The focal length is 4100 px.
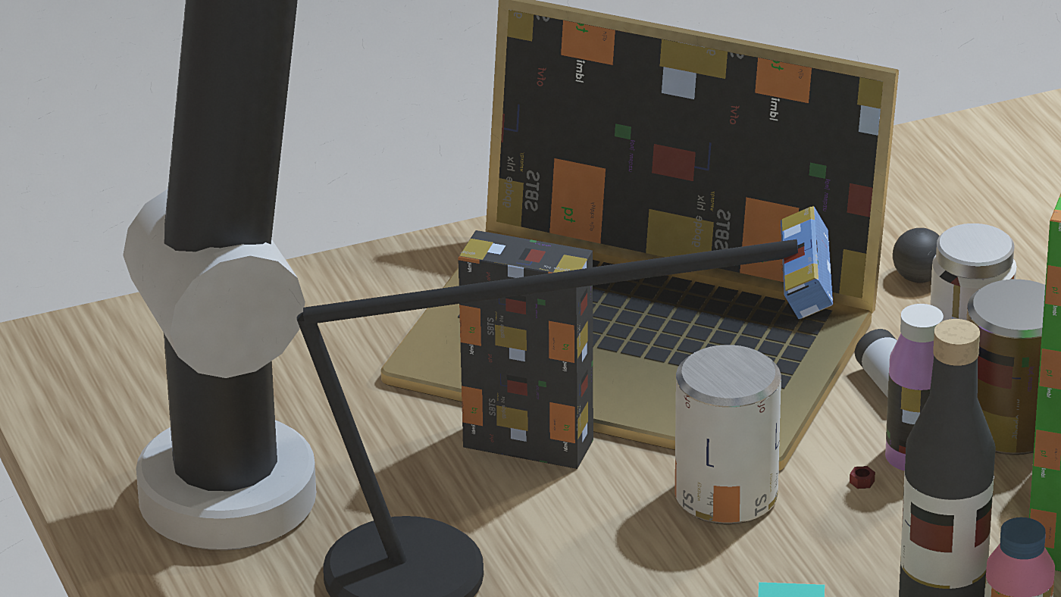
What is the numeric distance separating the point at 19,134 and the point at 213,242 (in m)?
2.22

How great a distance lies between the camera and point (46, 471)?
298.4 centimetres

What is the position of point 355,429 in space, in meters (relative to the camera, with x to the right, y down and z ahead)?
(-0.119, 0.090, 2.798)

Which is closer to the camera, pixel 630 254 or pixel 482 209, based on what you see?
pixel 630 254

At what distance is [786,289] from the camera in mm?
2677

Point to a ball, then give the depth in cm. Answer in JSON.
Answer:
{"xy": [915, 254], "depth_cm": 315.0}

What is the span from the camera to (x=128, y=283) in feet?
15.40

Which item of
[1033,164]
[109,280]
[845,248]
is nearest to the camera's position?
[845,248]

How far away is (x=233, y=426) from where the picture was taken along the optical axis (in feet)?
9.43

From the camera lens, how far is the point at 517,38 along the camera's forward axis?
3.15 meters

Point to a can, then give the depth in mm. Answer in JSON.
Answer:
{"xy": [1009, 360], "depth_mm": 2937}

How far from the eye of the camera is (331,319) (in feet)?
9.00

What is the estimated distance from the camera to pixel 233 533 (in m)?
2.89

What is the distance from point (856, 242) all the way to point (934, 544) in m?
0.40

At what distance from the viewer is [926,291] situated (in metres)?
3.17

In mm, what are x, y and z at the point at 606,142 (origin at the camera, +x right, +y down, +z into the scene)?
(59, -120, 3157)

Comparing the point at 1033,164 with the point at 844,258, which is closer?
the point at 844,258

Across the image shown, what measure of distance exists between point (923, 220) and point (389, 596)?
2.123ft

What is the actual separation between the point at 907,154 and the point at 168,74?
191.3cm
